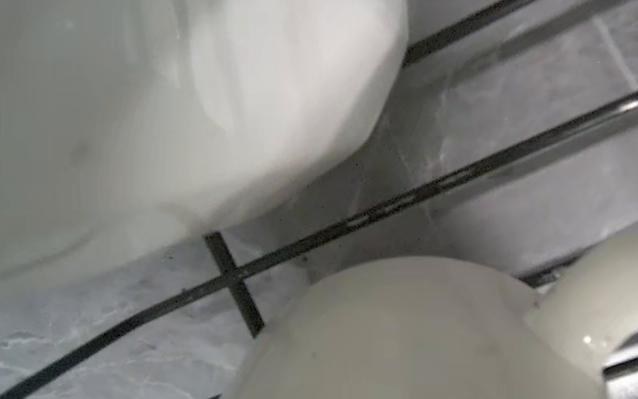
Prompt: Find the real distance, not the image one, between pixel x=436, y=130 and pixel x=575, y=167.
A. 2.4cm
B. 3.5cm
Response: B.

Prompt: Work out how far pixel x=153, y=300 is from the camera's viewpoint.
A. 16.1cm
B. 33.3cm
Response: A.

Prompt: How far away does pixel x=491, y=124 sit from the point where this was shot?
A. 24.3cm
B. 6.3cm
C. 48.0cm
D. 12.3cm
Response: D.

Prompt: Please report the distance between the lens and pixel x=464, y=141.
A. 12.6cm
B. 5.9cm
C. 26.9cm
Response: A.

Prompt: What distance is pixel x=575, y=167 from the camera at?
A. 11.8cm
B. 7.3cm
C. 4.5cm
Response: A.

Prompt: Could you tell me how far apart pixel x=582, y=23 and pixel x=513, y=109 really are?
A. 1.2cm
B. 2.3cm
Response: B.

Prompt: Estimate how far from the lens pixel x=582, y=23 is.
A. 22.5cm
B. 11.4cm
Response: B.

